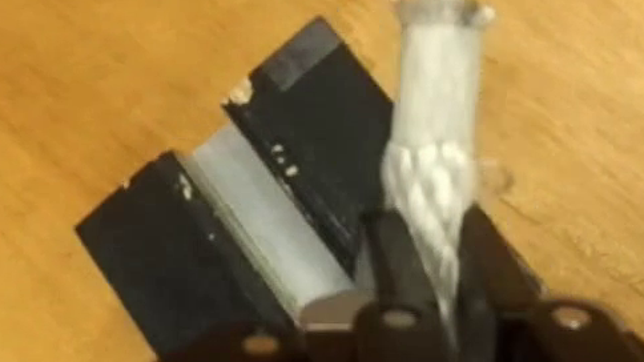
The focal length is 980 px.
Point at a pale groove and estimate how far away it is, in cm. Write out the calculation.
Position in the image: (270, 220)
Edges: (238, 242), (294, 202)
Size in the image = √((294 − 238)² + (242 − 202)²) = 69 px
Physical size ≈ 1.4 cm
Distance = focal length × physical size ÷ size in the image = 980 × 1.4 ÷ 69 = 19.9 cm
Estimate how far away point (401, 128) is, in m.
0.166
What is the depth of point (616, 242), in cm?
22.4
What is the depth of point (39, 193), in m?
0.270
